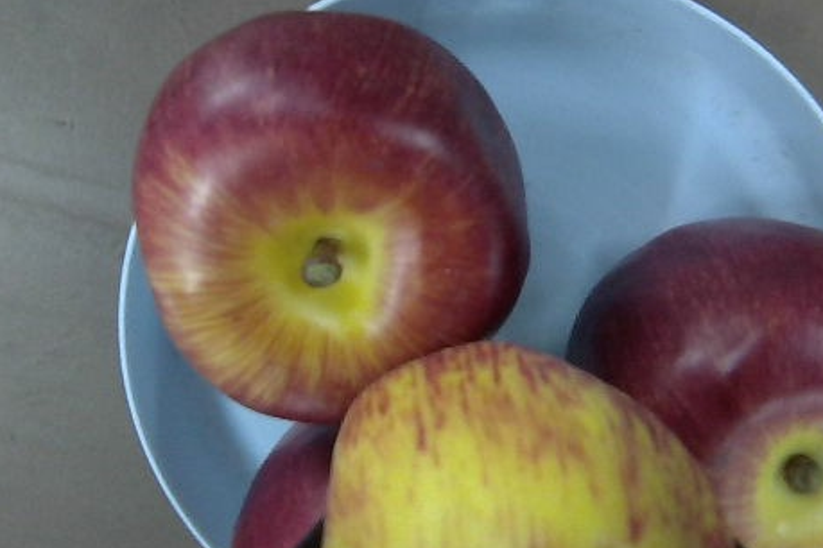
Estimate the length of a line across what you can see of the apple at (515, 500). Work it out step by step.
Actual span ≈ 5.4 cm
Edges: (329, 500), (714, 500)
Apparent span = 714 − 329 = 385 px
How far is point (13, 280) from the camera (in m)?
0.218
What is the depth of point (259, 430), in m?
0.215
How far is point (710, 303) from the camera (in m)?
0.156
